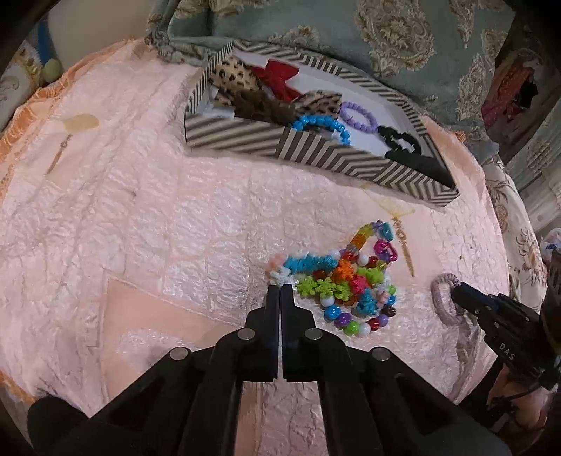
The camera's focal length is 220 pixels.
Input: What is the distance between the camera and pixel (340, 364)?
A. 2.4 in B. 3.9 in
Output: A
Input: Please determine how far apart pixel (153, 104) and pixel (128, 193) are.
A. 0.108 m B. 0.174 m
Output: A
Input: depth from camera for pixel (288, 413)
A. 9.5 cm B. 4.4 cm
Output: A
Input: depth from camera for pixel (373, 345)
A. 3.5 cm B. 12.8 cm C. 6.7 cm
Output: B
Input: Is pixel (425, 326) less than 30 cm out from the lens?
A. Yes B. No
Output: A
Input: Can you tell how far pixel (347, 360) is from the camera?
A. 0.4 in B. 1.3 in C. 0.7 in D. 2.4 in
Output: D
